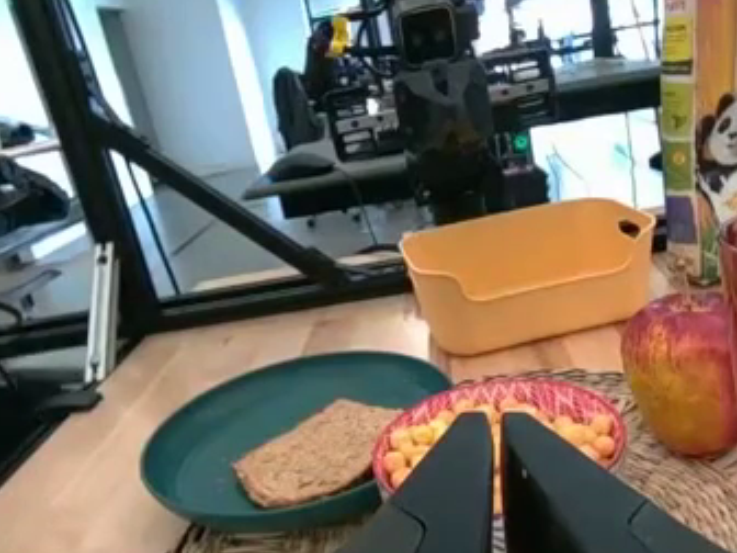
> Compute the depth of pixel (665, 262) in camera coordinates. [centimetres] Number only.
68.8
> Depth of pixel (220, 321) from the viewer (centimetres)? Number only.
78.7
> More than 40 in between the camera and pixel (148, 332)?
no
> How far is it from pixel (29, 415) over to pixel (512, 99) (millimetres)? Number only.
494
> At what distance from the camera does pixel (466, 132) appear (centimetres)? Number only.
54.4
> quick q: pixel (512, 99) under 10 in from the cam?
no
